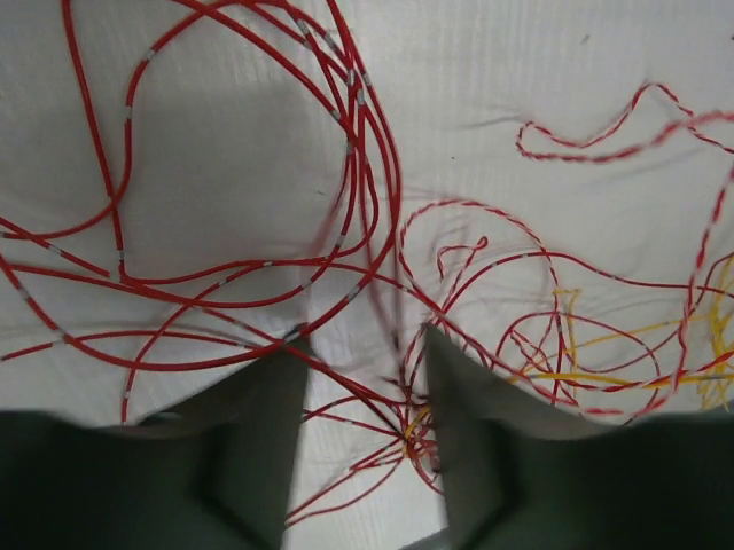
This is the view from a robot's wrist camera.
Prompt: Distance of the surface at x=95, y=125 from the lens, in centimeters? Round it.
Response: 11 cm

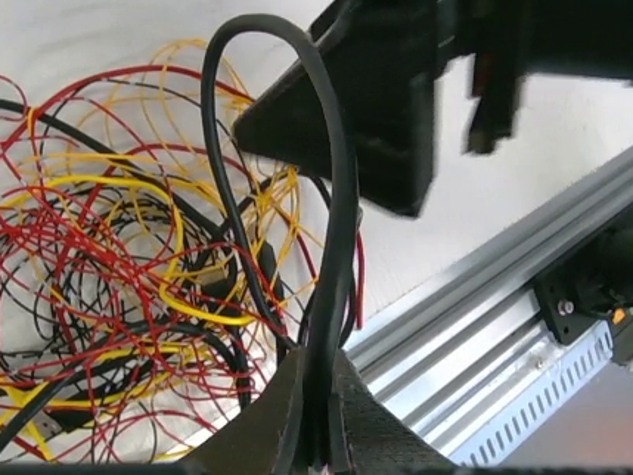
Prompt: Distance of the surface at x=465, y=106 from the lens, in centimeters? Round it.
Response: 48 cm

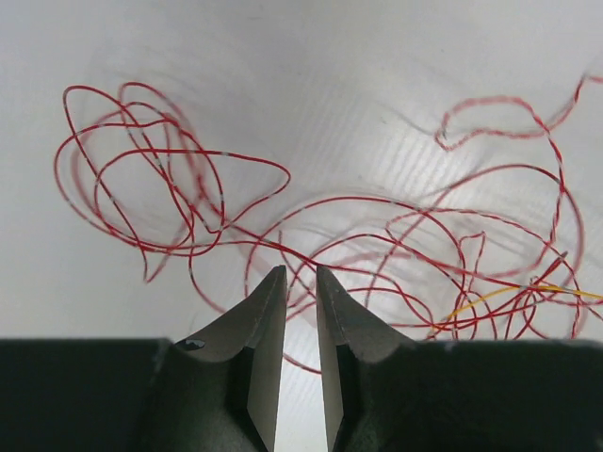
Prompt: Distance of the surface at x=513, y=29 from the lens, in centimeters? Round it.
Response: 18 cm

